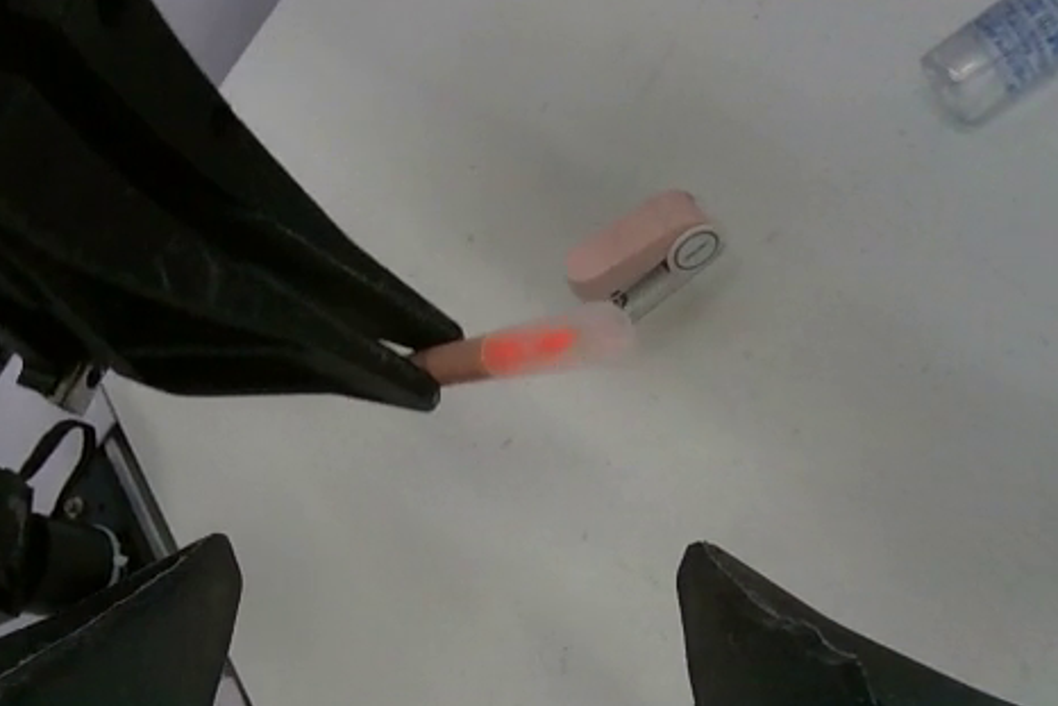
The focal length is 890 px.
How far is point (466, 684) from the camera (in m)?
0.408
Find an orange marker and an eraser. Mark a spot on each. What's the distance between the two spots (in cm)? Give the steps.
Orange marker: pixel (598, 332), depth ~ 18.9 cm
Eraser: pixel (634, 264), depth ~ 38.3 cm
Gap across the image ~ 6.9 cm
Depth gap = 38.3 - 18.9 = 19.4 cm
Distance = sqrt(gap across the image**2 + depth gap**2) = sqrt(6.9**2 + 19.4**2) = 20.6 cm
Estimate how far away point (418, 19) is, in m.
0.573
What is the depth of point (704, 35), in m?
0.433
